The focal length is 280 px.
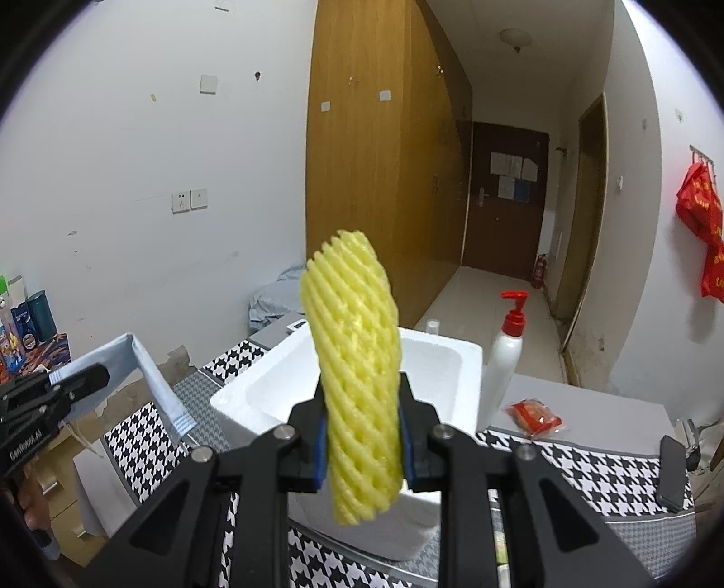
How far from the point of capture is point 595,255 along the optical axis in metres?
1.408

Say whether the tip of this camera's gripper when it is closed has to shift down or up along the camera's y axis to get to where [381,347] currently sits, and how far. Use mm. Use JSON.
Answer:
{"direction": "up", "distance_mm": 23}

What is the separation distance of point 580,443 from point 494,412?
0.557 ft

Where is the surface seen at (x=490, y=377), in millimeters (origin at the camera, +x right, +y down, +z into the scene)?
(159, 87, 312)

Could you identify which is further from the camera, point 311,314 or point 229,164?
point 229,164

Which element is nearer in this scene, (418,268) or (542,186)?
(418,268)

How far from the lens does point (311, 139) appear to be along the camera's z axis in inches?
54.18

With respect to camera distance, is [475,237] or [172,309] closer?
[172,309]

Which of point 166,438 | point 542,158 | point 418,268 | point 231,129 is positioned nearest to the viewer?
point 166,438

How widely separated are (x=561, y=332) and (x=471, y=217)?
2.025 meters

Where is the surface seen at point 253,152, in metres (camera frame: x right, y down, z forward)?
(-0.526, -0.753, 1.112)

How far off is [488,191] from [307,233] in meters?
2.741

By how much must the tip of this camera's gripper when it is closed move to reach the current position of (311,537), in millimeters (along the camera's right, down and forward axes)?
(-53, 198, 79)

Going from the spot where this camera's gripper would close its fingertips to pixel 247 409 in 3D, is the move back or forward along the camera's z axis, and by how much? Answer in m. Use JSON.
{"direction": "forward", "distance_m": 0.042}

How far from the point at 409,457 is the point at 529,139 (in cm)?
396.9

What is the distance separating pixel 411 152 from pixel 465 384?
4.726 feet

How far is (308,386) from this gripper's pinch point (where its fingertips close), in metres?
0.155

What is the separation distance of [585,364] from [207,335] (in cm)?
213.9

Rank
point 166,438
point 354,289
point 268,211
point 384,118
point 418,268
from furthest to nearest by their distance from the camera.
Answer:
point 418,268, point 268,211, point 384,118, point 166,438, point 354,289

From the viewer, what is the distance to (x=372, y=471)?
0.073 metres

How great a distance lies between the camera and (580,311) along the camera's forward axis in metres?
1.588

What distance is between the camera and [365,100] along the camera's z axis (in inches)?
45.01

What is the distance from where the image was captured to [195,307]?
108.0 cm

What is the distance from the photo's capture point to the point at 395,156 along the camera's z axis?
121.1 centimetres

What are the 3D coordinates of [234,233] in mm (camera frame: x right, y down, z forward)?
(-603, -351, 1177)

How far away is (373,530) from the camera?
0.160 metres

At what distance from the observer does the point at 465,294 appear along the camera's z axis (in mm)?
2809
